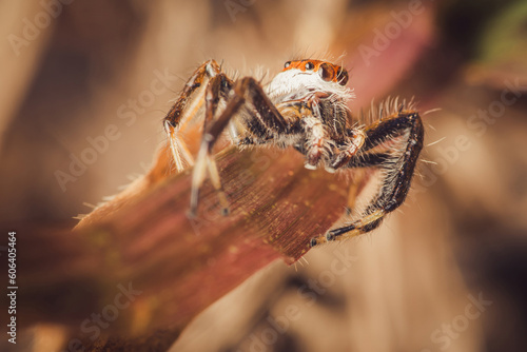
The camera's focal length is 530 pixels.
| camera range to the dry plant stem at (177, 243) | 0.022 meters |
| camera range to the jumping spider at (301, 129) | 0.025 meters |
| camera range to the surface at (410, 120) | 0.026 meters |
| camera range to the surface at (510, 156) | 0.035 meters |
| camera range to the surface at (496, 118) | 0.035 meters |
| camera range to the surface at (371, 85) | 0.034 meters |
